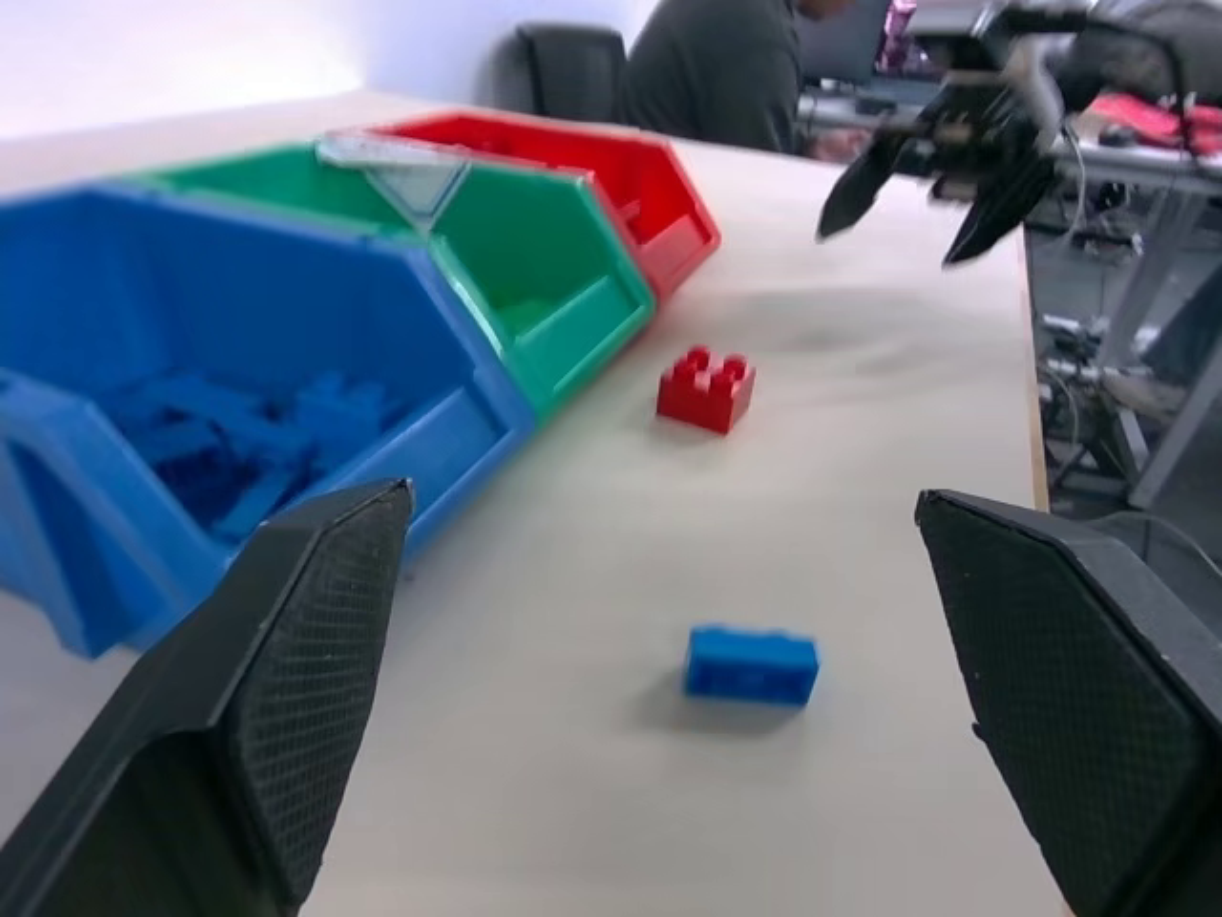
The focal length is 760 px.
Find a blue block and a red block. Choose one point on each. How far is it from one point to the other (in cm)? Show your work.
Blue block: pixel (770, 667), depth ≈ 18.8 cm
Red block: pixel (701, 392), depth ≈ 30.9 cm
Gap across the image ≈ 8.0 cm
Depth gap = 30.9 - 18.8 = 12.1 cm
Total distance = √(gap across the image² + depth gap²) = √(8.0² + 12.1²) = 14.5 cm
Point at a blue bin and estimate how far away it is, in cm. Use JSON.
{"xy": [210, 367], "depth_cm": 27.9}
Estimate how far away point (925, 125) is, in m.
0.401
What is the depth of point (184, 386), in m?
0.266
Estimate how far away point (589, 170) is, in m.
0.451
